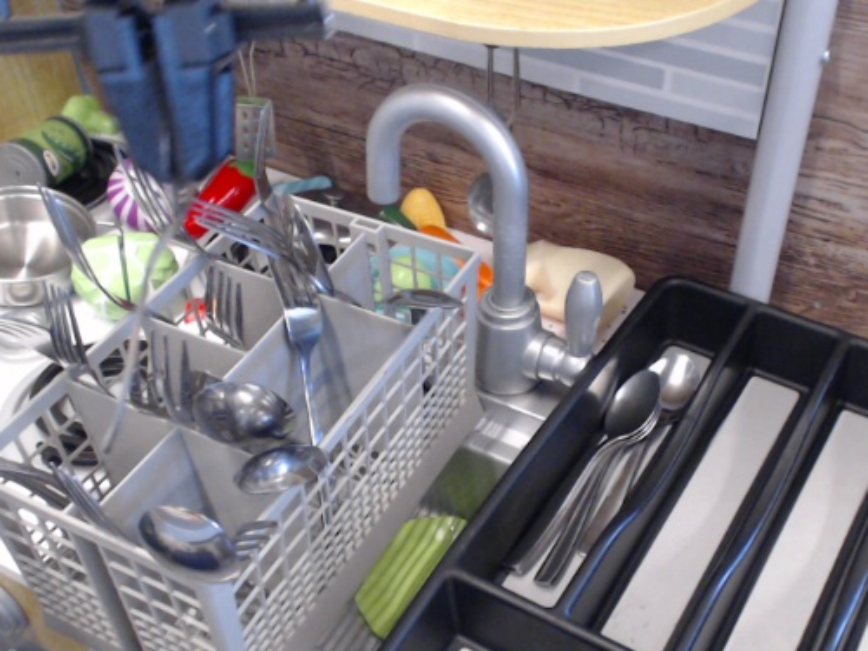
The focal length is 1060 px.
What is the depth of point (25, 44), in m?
0.31
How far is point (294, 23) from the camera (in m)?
0.30
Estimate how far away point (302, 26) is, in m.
0.30
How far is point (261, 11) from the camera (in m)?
0.30
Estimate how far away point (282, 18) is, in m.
0.30
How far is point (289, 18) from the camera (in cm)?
30.4
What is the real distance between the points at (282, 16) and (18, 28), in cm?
7.6
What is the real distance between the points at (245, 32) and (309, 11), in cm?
2.0
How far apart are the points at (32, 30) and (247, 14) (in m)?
0.06
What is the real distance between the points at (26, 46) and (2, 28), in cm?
0.8
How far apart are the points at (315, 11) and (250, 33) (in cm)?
2.0
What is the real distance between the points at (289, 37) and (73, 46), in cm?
6.3
